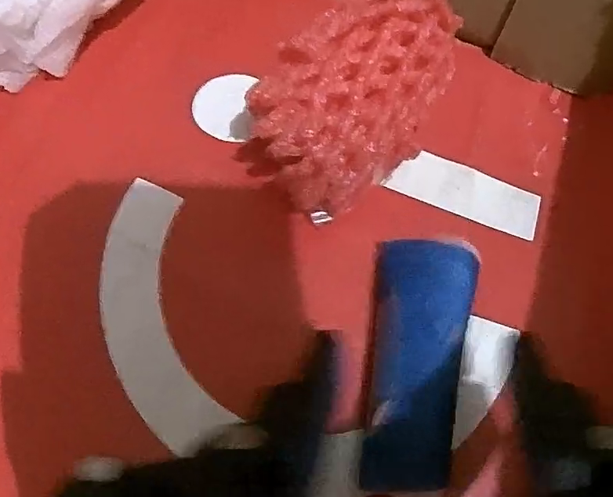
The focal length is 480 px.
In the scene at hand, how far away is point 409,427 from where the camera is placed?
0.393ft

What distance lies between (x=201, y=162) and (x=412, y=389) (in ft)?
0.333

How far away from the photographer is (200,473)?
78mm

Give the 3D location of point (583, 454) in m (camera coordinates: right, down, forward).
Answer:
(0.047, 0.038, 0.070)

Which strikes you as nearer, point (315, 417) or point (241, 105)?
point (315, 417)

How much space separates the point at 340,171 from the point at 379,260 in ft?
0.112

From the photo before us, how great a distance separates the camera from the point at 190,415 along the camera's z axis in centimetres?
13.2

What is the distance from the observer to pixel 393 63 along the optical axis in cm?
12.8

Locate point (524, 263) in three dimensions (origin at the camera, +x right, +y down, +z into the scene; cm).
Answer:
(7.5, 0.6, 15.5)

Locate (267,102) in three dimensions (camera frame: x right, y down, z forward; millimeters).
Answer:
(-12, -40, 129)

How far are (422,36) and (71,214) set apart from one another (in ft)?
0.420

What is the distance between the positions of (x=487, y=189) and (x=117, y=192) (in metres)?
0.132

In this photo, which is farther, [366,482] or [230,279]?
[230,279]

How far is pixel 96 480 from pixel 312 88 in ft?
0.350

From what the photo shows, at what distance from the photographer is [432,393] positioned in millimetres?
122

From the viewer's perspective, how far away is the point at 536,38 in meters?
0.171

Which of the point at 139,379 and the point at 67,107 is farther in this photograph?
the point at 67,107

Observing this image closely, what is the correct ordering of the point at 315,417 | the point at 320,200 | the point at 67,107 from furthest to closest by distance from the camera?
the point at 67,107 → the point at 320,200 → the point at 315,417

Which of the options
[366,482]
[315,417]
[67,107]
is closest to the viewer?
[315,417]

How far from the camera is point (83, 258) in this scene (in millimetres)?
149

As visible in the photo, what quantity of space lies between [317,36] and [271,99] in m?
0.022

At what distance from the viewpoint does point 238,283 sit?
0.149 m

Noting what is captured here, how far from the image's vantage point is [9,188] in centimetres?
15.8
